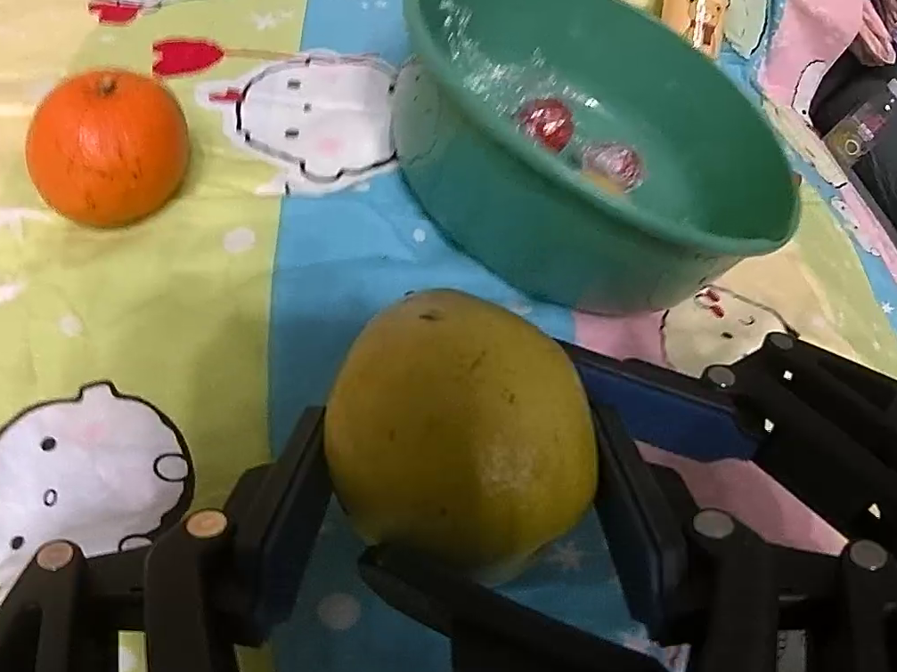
Claim one: the green bowl at pixel (498, 30) is longer than the yellow-green fruit at pixel (458, 412). Claim two: the green bowl at pixel (498, 30) is shorter than the yellow-green fruit at pixel (458, 412). Which one can be rejected, claim one or claim two?
claim two
If the left arm grips the green bowl at pixel (498, 30) across its width and the right arm grips the yellow-green fruit at pixel (458, 412) the same way, which arm's gripper is open wider, right arm or left arm?
left arm
